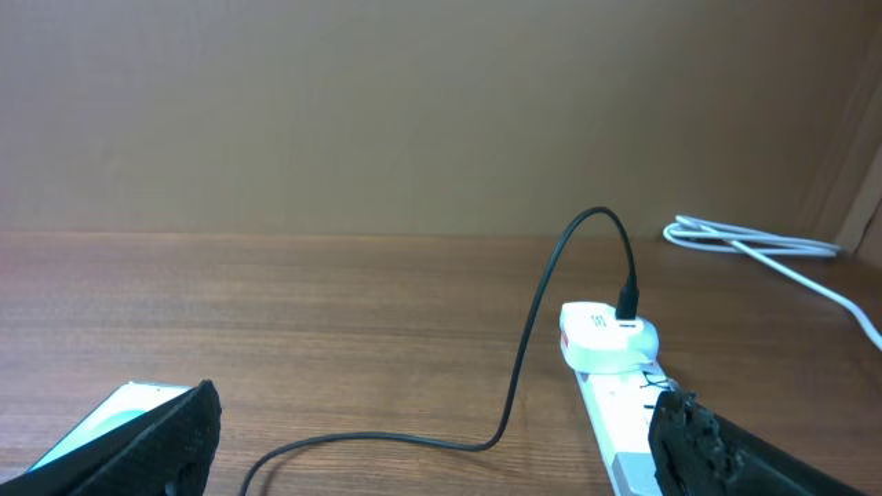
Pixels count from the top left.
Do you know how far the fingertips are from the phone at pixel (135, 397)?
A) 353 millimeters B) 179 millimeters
A) 353 millimeters
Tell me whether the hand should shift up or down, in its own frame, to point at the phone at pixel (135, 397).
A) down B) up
A) down
